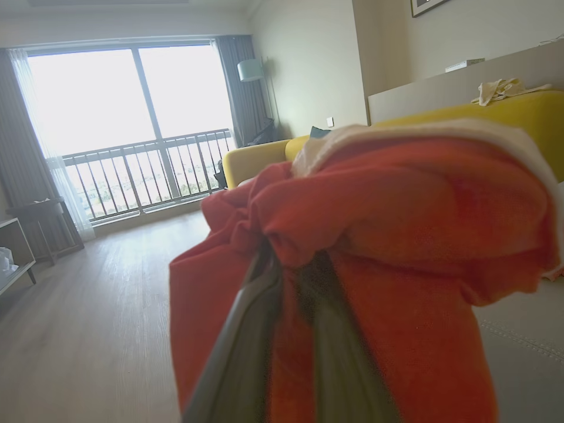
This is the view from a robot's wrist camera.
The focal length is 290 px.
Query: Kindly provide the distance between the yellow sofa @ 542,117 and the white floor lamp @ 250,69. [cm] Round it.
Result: 288
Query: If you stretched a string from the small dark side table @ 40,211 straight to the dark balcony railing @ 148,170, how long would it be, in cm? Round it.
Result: 110
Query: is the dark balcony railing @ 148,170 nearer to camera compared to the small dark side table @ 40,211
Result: no
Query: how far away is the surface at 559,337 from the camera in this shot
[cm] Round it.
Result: 35
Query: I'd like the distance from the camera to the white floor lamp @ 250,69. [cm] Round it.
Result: 321
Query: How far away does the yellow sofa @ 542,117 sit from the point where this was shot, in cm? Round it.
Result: 98
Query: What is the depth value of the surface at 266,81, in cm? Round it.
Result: 339
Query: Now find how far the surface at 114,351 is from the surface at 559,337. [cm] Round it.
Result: 131
